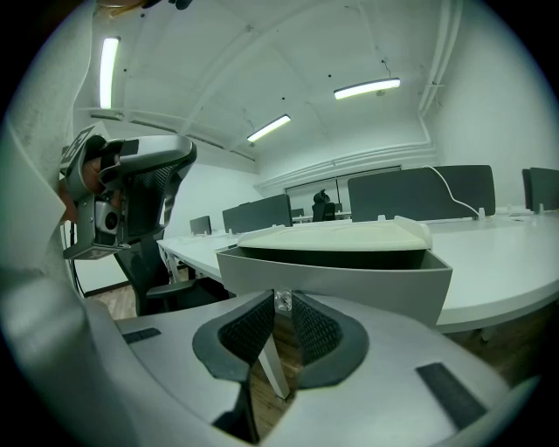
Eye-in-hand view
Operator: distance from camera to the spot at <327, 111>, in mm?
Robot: 2513
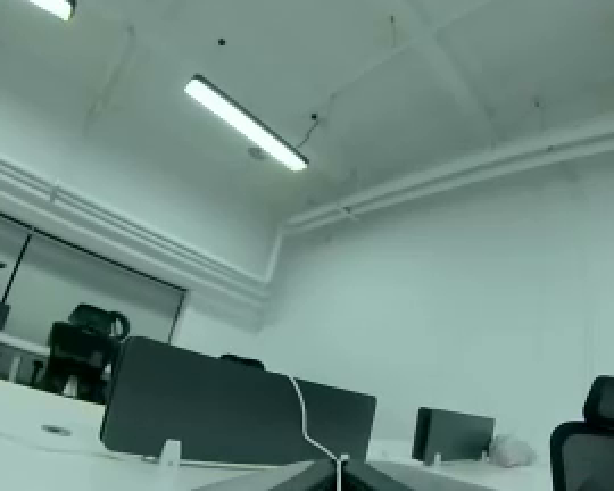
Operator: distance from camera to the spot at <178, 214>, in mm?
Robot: 3612
